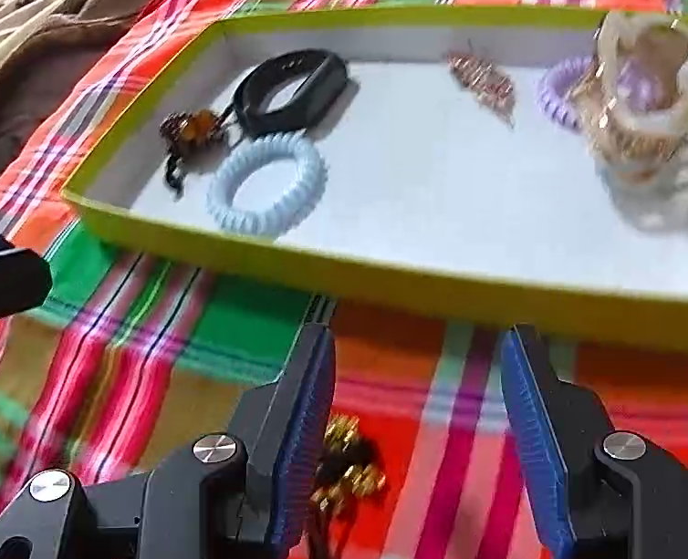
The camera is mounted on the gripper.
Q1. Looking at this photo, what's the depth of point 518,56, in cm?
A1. 24.4 cm

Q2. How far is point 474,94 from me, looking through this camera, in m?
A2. 0.245 m

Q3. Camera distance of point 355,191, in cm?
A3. 23.0 cm

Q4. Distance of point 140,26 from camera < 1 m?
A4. yes

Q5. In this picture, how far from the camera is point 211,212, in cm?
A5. 24.5 cm

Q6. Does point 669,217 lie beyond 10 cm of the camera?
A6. yes

